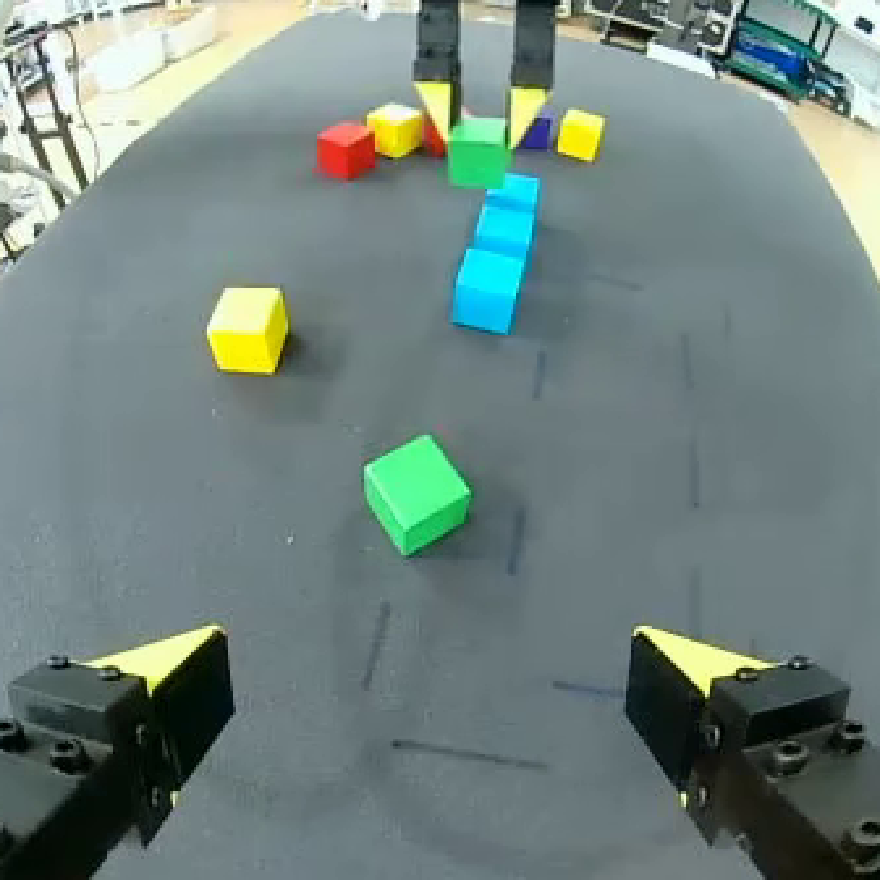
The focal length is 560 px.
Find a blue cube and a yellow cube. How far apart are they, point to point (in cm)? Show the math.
Blue cube: at (488, 284), depth ≈ 26.6 cm
Yellow cube: at (250, 323), depth ≈ 24.1 cm
Gap in the image plane ≈ 11.4 cm
Depth gap = 26.6 - 24.1 = 2.5 cm
Straight-line distance = sqrt(gap in the image plane^2 + depth gap^2) = sqrt(11.4^2 + 2.5^2) = 11.7 cm
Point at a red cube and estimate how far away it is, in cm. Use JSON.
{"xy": [347, 145], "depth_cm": 33.4}
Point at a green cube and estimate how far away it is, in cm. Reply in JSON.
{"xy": [480, 153], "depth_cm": 26.2}
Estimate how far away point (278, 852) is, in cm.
15.5
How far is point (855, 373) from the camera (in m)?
0.301
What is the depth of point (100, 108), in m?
2.054
